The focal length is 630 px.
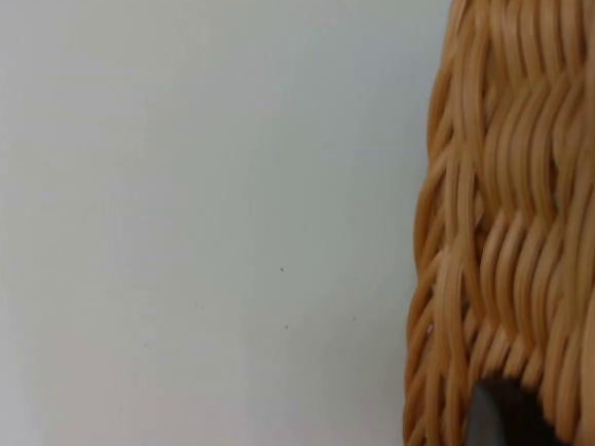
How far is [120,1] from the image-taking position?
0.184 m

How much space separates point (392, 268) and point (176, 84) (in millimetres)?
103

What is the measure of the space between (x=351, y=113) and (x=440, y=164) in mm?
90

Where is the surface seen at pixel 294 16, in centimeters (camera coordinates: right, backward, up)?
(-0.1, -20.6, 6.6)

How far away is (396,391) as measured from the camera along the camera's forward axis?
24.9 cm

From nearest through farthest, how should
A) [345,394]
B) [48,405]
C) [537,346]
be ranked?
[537,346]
[48,405]
[345,394]

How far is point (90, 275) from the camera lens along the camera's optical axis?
0.191 m

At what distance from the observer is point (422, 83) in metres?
0.231

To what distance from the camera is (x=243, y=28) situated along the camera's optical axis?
19.9 cm

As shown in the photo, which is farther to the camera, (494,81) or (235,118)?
(235,118)

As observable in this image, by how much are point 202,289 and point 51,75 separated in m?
0.078

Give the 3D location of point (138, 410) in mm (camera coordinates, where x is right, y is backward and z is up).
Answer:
(-51, -204, -61)

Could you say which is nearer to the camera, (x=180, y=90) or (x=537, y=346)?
(x=537, y=346)

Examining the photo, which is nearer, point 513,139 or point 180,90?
point 513,139

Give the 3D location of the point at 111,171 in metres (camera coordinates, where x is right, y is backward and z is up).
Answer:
(-0.055, -0.189, 0.015)

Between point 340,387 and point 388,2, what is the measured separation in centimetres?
14.0

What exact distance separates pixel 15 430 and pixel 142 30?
12.4cm

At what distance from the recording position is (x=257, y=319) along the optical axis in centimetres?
21.7

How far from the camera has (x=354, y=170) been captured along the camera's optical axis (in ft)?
0.735

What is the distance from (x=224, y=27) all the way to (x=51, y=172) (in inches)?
2.65

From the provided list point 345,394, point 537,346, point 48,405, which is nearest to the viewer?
point 537,346

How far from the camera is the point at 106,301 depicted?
0.637 feet

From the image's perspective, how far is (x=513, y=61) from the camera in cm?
11.2
